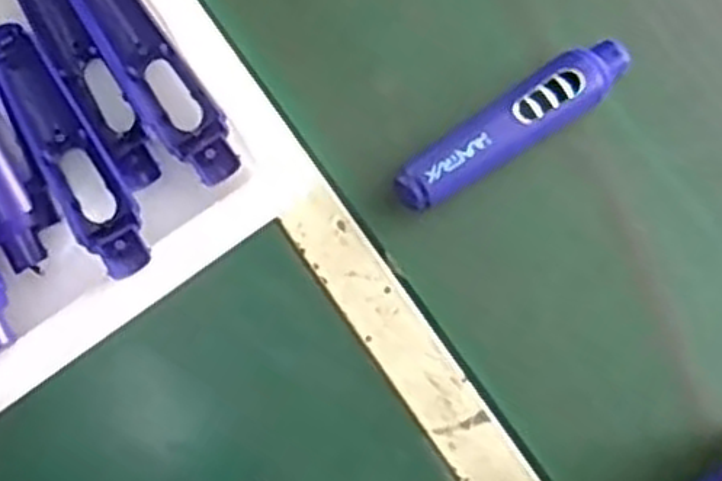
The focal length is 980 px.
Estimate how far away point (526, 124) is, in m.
0.607
